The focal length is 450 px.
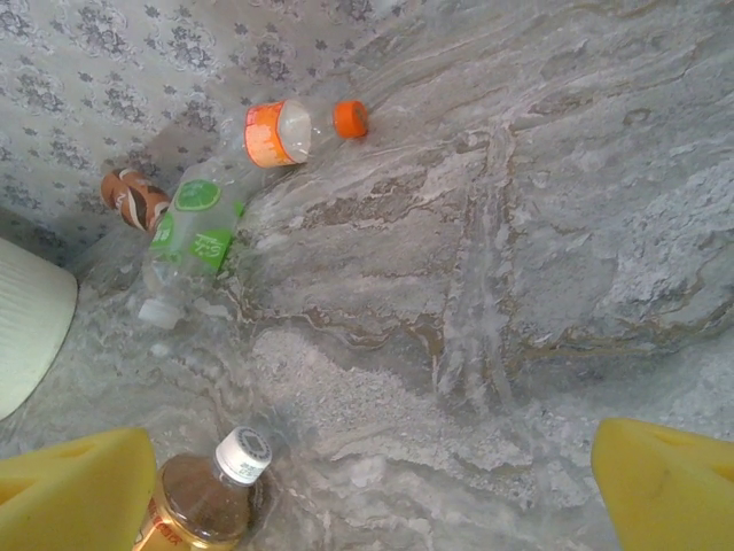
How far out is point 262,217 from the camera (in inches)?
17.17

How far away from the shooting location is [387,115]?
0.40 meters

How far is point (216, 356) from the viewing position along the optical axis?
1.250 ft

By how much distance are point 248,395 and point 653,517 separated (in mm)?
302

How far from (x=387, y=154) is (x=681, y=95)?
7.99 inches

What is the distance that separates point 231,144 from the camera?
1.424 feet

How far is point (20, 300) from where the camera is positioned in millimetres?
533

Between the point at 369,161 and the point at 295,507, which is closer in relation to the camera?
the point at 295,507

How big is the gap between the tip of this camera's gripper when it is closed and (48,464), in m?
0.06

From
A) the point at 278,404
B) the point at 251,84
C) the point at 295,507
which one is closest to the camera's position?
the point at 295,507

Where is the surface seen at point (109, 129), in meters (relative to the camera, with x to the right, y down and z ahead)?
(-0.321, -0.182, 0.550)

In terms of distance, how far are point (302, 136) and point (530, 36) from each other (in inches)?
7.95

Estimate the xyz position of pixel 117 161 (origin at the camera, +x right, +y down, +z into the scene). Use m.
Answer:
(-0.332, -0.152, 0.588)

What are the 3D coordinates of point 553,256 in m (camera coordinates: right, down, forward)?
(0.104, -0.011, 0.252)

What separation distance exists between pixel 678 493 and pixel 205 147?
0.62 m

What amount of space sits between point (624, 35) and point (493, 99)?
0.293 feet

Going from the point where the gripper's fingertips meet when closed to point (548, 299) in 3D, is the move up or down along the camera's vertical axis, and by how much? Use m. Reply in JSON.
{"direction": "up", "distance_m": 0.023}

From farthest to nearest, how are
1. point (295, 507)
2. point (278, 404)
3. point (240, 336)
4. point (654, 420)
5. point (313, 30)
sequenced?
point (313, 30), point (240, 336), point (278, 404), point (295, 507), point (654, 420)

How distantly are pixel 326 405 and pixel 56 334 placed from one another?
1.488 ft

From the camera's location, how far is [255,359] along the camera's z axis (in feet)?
1.16

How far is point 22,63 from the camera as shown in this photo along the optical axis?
0.48 m

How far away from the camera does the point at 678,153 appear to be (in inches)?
9.35

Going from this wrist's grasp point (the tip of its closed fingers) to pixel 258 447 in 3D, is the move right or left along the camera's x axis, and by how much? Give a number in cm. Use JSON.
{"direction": "left", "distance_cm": 6.8}

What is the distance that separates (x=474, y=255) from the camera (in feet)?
0.92

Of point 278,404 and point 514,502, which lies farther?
point 278,404

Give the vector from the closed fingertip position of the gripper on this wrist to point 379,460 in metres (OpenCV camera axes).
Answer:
(0.005, 0.071, 0.163)

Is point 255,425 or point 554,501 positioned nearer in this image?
point 554,501
